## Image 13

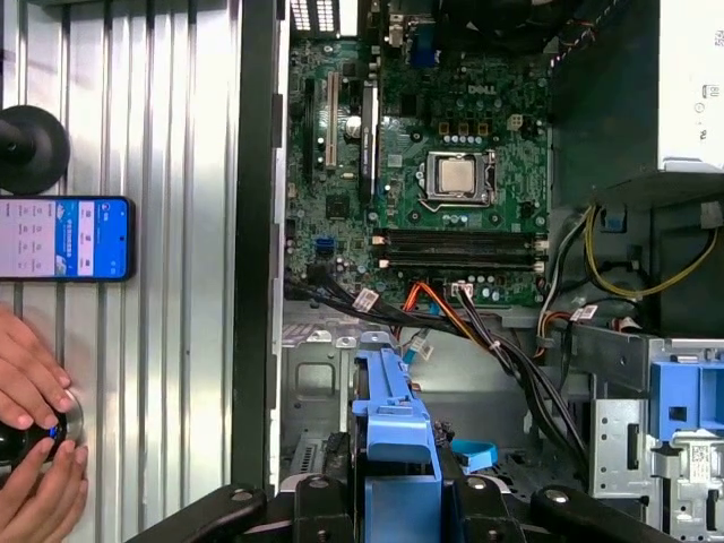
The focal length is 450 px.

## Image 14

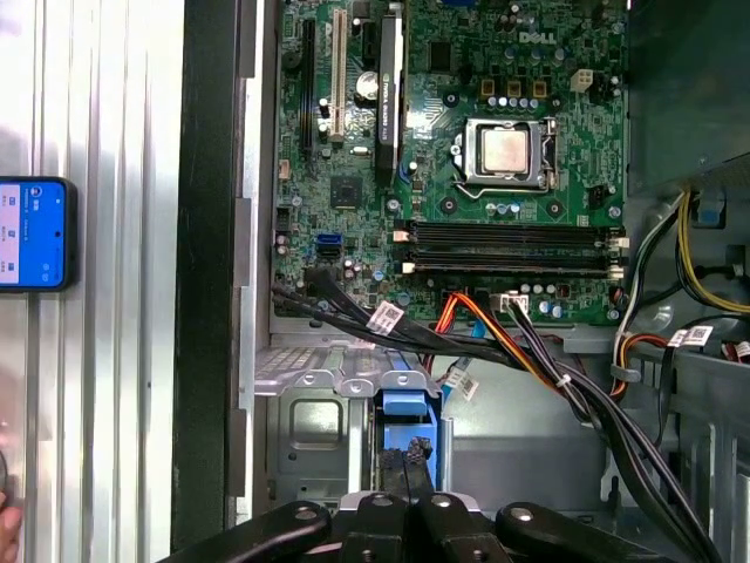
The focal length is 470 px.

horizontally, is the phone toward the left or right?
left
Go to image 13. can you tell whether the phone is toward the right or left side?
left
